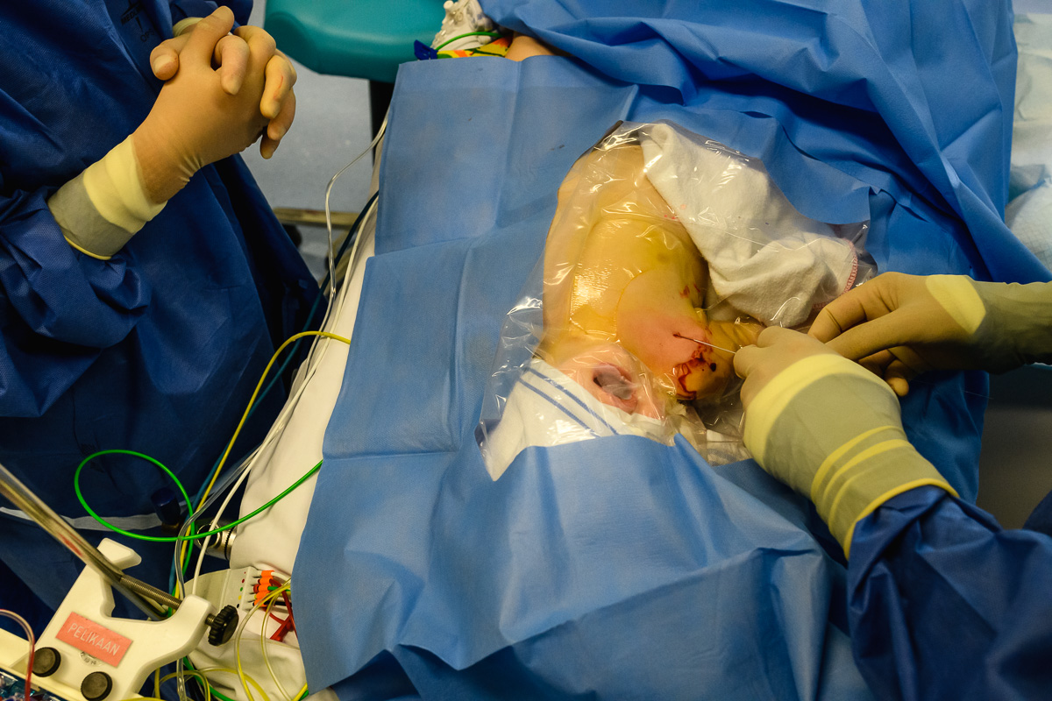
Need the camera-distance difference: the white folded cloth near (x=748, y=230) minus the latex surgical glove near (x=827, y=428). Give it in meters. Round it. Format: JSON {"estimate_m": 0.15}
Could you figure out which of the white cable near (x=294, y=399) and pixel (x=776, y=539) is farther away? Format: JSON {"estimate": "white cable near (x=294, y=399)"}
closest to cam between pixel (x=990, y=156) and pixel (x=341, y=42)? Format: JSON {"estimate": "pixel (x=990, y=156)"}
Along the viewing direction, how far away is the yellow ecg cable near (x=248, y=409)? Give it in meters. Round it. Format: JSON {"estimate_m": 0.79}
